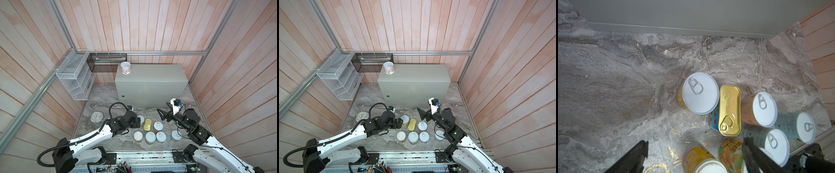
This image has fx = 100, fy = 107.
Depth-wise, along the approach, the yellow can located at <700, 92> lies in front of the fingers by 10.0 cm.
